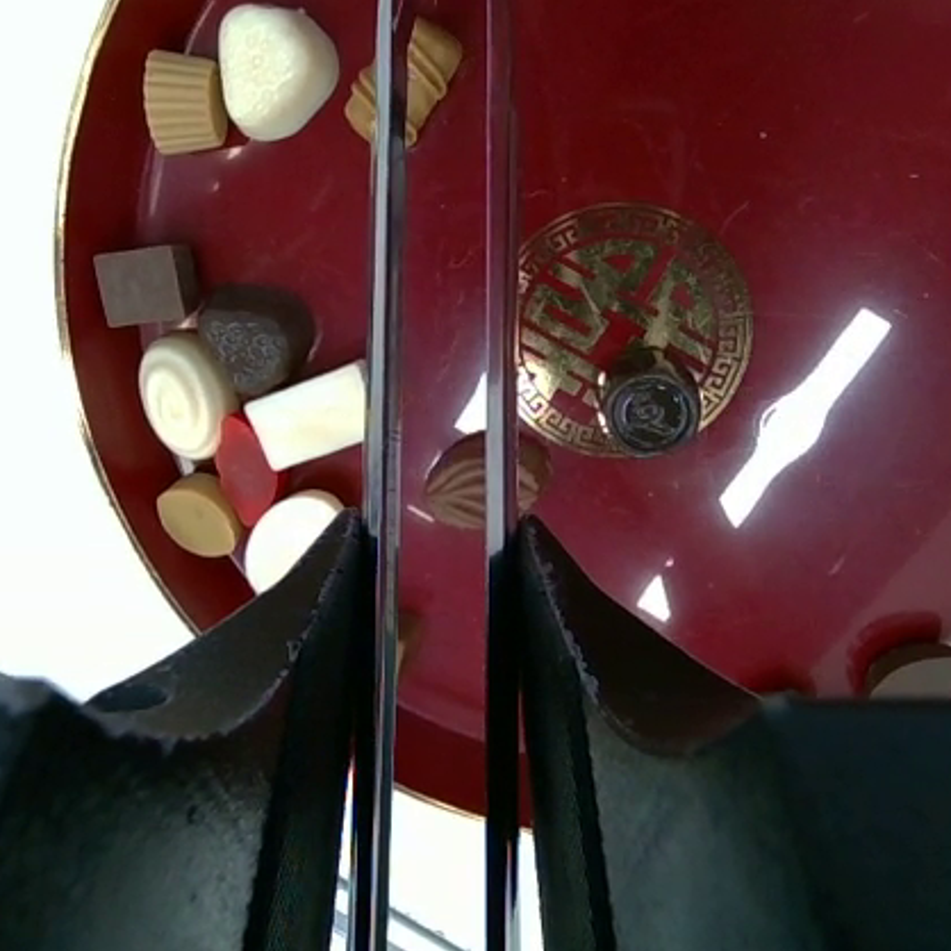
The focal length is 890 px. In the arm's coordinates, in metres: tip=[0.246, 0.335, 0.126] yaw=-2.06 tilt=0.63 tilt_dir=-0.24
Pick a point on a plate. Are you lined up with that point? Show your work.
Plate: at (820, 108)
Going straight down, the gripper lands at: (514, 393)
Offset right in the picture ≈ 0.073 m
Offset up in the picture ≈ 0.075 m
Picture right, in the arm's axes = (cos(yaw), sin(yaw)) = (cos(-2.06), sin(-2.06)) = (-0.470, -0.883)
Picture up, in the arm's axes = (-sin(yaw), cos(yaw)) = (0.883, -0.470)
Move = offset right × picture right + offset up × picture up = 0.073 × (-0.470, -0.883) + 0.075 × (0.883, -0.470) = (0.032, -0.100) m
Goal = tip + move = (0.246, 0.335) + (0.032, -0.100) = (0.278, 0.235) m
Distance to move = √(0.032² + (-0.100)²) = 0.105 m
Lined up (within 0.02 m)? 0.105 ≥ 0.02, so no
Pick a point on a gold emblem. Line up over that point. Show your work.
Gold emblem: at (633, 328)
Going straight down, the gripper lands at: (514, 393)
Offset right in the picture ≈ 0.032 m
Offset up in the picture ≈ 0.019 m
Picture right, in the arm's axes = (cos(yaw), sin(yaw)) = (cos(-2.06), sin(-2.06)) = (-0.470, -0.883)
Picture up, in the arm's axes = (-sin(yaw), cos(yaw)) = (0.883, -0.470)
Move = offset right × picture right + offset up × picture up = 0.032 × (-0.470, -0.883) + 0.019 × (0.883, -0.470) = (0.002, -0.037) m
Goal = tip + move = (0.246, 0.335) + (0.002, -0.037) = (0.248, 0.298) m
Distance to move = √(0.002² + (-0.037)²) = 0.037 m
Lined up already (within 0.02 m)? 0.037 ≥ 0.02, so no
